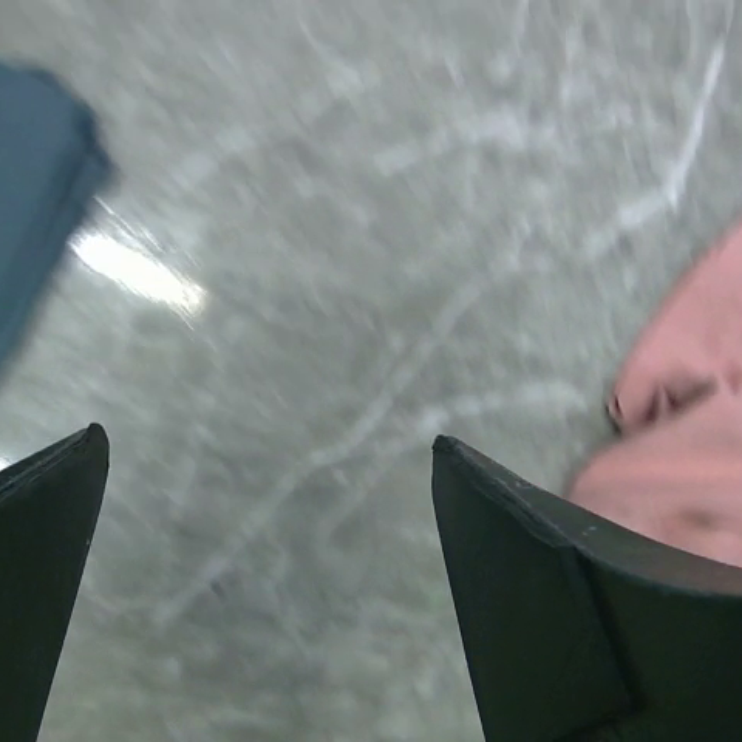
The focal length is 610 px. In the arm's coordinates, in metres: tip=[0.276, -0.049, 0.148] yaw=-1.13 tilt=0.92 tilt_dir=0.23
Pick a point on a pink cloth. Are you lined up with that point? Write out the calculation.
Pink cloth: at (693, 478)
Where the gripper would land if lowered straight down: (204, 416)
Error right in the image ≈ 0.264 m
Error up in the image ≈ -0.035 m
Image right, in the arm's axes = (cos(yaw), sin(yaw)) = (cos(-1.13), sin(-1.13)) = (0.427, -0.904)
Image up, in the arm's axes = (-sin(yaw), cos(yaw)) = (0.904, 0.427)
Move = error right × image right + error up × image up = 0.264 × (0.427, -0.904) + (-0.035) × (0.904, 0.427) = (0.081, -0.254) m
New position = tip + move = (0.276, -0.049) + (0.081, -0.254) = (0.357, -0.303) m
Length of the move = √(0.081² + (-0.254)²) = 0.267 m
Lined up (within 0.02 m)? 0.267 ≥ 0.02, so no
